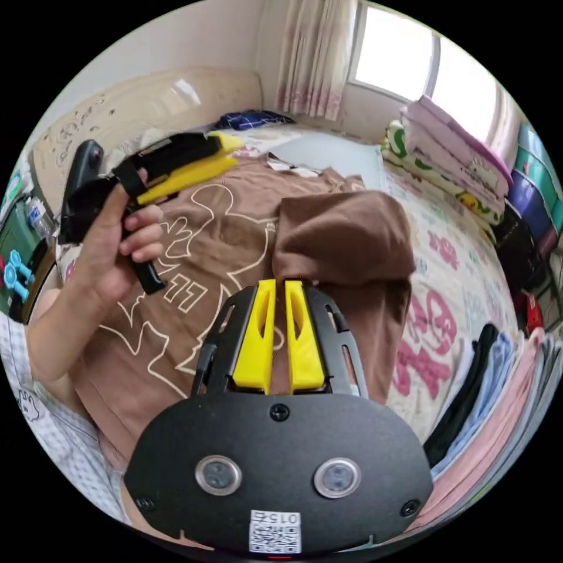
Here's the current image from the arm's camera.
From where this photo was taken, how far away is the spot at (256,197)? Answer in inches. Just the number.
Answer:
18
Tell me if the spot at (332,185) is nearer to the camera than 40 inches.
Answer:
Yes.
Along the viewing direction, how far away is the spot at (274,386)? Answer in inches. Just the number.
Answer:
9
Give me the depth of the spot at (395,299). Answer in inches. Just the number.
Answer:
13
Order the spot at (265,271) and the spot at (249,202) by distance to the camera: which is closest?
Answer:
spot at (265,271)
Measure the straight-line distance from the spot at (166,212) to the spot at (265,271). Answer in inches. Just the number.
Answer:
16
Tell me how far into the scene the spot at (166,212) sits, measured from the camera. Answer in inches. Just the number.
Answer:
17
